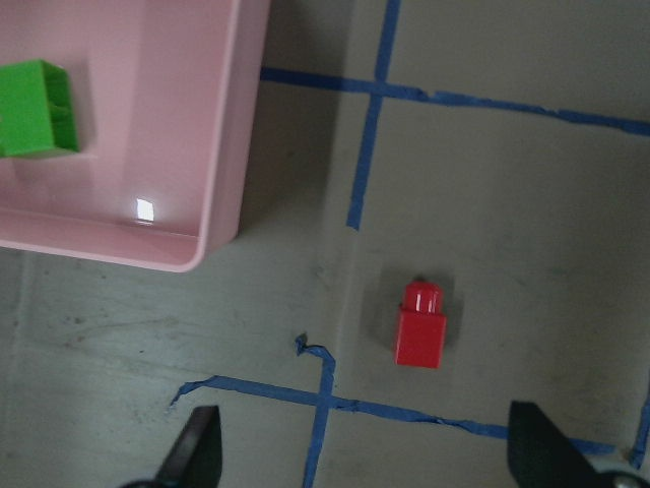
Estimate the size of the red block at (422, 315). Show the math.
True size ≈ 5.9 cm
Opposite edges: (417, 365), (427, 281)
Size in pixels = sqrt((427 - 417)^2 + (365 - 281)^2) = 85 px
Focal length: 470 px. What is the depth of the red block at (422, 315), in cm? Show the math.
Depth = focal length * true size / size in pixels = 470 * 5.9 / 85 = 32.6 cm
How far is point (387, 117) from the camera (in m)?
0.346
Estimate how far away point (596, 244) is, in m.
0.342
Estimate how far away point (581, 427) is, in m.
0.352
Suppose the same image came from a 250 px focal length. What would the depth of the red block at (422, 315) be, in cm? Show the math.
Depth = focal length * true size / size in pixels = 250 * 5.9 / 85 = 17.4 cm
